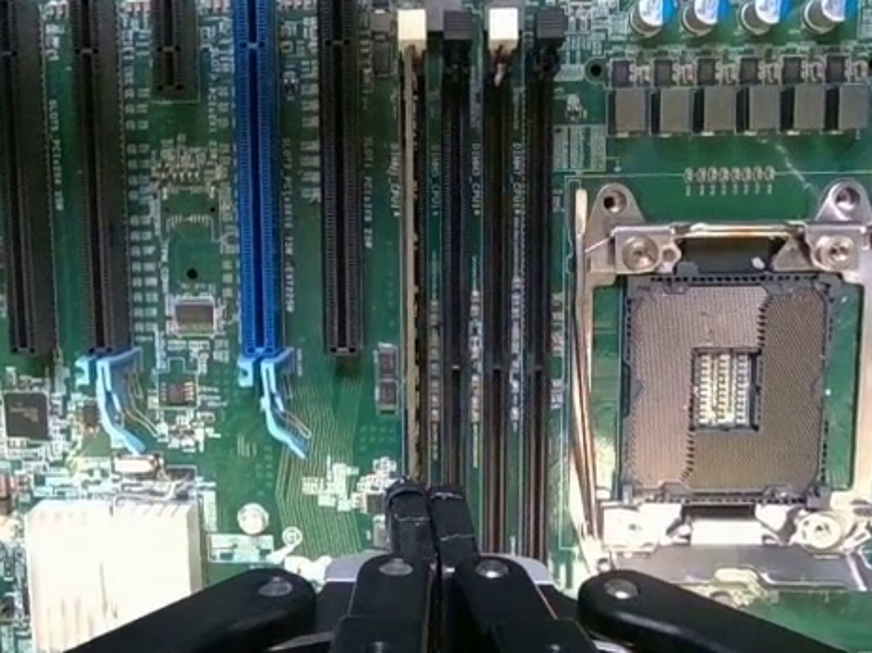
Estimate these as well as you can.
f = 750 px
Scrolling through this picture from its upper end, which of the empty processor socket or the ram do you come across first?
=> the ram
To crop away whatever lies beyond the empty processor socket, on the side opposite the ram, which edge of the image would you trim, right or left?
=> right
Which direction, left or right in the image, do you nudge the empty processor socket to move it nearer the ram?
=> left
